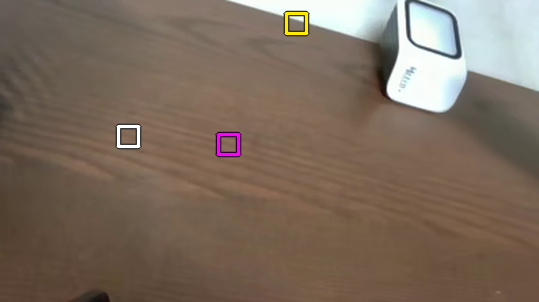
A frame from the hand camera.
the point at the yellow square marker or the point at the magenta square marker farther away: the point at the yellow square marker
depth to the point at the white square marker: 35 cm
